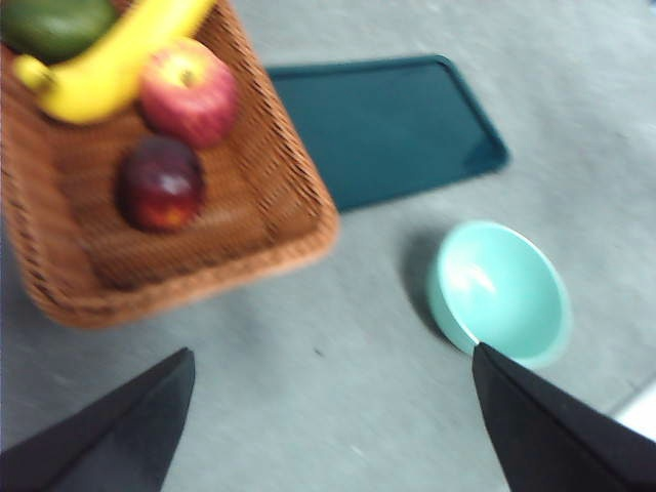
Q1. What's the range from the camera to the wicker basket located at (297, 195) in centimeters?
A1. ~35.5 cm

Q2. Is pixel (127, 461) or is pixel (356, 393) the farther one from the camera?
A2. pixel (356, 393)

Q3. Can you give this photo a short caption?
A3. A robot gripper hovers over a grey surface with assorted household items on it.

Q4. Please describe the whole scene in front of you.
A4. A brown woven basket holding a banana, a red apple, a dark maroon fruit and a green fruit sits on a grey surface. Beside it are a flat dark green tray-like object and a pale mint-green round container. My two black gripper fingers are visible at the bottom edge of the view.

Q5. am i right that pixel (543, 80) is further from camera than the green fruit located at (52, 22)
A5. yes

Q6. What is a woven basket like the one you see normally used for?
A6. Holding or carrying things

